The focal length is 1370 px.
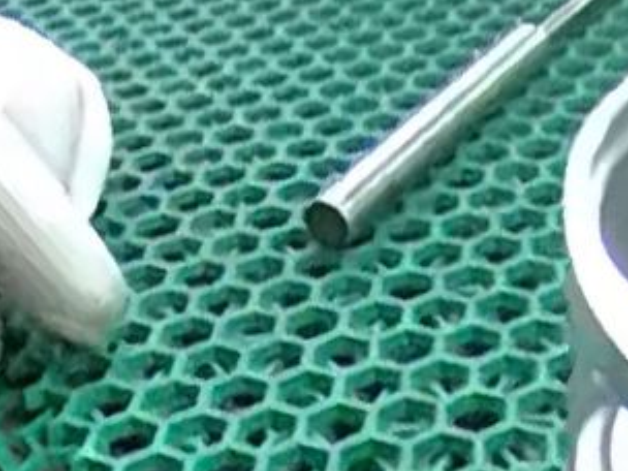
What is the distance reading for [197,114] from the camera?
1.110ft

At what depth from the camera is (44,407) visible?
0.811ft

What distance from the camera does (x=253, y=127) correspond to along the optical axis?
33.0 cm

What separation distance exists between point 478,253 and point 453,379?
41 mm

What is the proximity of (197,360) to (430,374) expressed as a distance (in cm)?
4.5

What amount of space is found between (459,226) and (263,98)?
82 millimetres

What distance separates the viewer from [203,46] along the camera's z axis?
37.2 cm

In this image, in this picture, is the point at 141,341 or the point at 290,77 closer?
the point at 141,341

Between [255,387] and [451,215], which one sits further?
[451,215]

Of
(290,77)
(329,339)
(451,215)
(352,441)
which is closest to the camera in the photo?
(352,441)

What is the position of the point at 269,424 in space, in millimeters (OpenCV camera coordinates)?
(-8, 32, 234)

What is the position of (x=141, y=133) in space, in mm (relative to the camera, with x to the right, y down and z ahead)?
(-41, -24, 334)

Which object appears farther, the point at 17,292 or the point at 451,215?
the point at 451,215

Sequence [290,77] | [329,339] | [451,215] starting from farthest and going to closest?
[290,77]
[451,215]
[329,339]

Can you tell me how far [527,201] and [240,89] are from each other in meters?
0.095

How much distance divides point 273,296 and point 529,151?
7.3 cm

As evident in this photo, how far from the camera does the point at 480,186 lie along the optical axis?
0.291 metres

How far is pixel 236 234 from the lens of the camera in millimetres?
287

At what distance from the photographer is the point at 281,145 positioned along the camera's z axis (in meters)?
0.320

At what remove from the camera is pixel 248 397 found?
0.800ft

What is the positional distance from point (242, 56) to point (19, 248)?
0.462ft

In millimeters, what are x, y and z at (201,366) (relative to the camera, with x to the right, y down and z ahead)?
(-21, 24, 252)

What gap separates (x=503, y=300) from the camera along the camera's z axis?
0.255m
